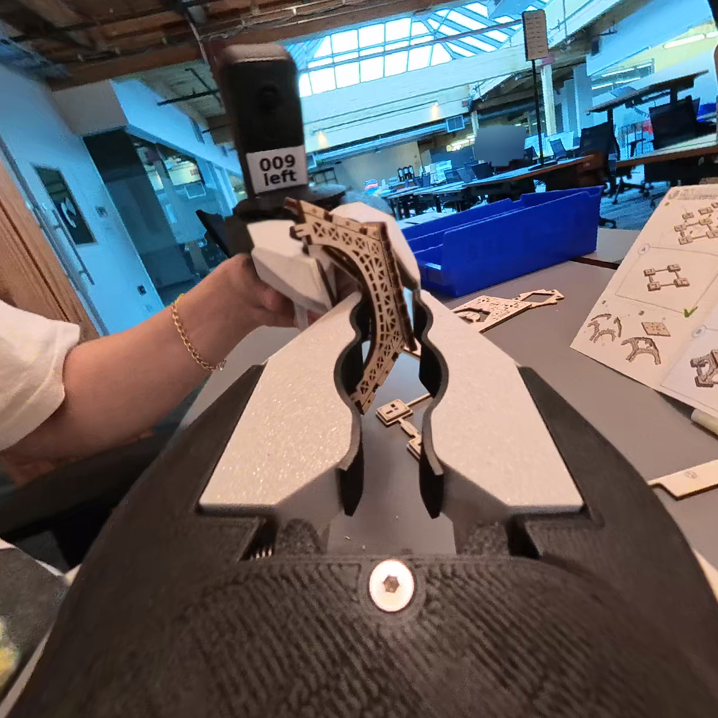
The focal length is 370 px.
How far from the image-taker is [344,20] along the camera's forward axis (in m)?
4.06

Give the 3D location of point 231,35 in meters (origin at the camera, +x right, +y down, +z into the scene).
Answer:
(-1.412, -3.667, 4.024)

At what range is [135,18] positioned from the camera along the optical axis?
11.996 feet

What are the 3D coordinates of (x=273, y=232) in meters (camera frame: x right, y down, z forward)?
(-0.044, -0.069, 0.199)

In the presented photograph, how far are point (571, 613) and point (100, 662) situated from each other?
0.192ft

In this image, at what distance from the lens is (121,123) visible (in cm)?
434.0

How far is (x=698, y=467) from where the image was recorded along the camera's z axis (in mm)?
187

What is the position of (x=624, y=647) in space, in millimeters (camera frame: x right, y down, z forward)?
(32, 34, 45)

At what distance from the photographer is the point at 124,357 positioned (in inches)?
12.84

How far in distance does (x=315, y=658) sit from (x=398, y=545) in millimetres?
177

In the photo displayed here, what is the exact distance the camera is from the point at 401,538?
0.700ft

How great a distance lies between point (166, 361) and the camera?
0.32 meters

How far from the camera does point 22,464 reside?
766 millimetres

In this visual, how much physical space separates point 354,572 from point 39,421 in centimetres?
36.4

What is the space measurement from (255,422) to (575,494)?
0.06 metres

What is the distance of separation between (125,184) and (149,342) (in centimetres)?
579.4

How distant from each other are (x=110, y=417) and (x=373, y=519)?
245 mm

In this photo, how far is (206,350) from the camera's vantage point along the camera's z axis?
319mm
